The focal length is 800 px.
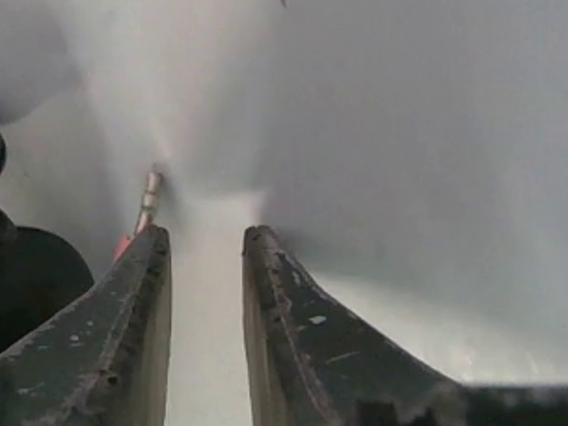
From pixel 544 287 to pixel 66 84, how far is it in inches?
4.06

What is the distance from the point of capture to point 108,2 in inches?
5.84

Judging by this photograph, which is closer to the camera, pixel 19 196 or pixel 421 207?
pixel 421 207

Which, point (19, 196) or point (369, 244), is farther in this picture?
point (19, 196)

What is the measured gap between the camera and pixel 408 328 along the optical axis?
14.1 centimetres

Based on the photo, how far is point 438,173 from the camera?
0.123m

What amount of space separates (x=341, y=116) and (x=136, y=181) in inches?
2.20

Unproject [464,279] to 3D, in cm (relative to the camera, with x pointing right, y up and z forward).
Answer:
(2.8, -1.0, 12.9)

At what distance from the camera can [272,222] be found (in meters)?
0.149

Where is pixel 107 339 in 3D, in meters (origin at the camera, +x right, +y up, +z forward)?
(-0.020, -0.014, 0.091)

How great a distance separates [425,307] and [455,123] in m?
0.034

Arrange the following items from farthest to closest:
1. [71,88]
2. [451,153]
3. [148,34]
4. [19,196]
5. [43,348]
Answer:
1. [19,196]
2. [71,88]
3. [148,34]
4. [451,153]
5. [43,348]

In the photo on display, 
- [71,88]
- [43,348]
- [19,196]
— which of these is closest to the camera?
[43,348]

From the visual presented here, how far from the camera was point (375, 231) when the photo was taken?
13.5cm

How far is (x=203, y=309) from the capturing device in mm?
173

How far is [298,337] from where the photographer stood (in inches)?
3.63

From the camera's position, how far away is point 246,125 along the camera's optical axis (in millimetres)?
142

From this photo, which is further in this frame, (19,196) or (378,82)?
(19,196)

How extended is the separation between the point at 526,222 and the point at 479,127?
0.050ft

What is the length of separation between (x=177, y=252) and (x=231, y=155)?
1.26 inches

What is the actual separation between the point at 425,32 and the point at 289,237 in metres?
0.049

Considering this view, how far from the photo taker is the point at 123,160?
0.167 m

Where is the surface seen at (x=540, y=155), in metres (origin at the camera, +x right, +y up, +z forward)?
(0.035, 0.008, 0.112)
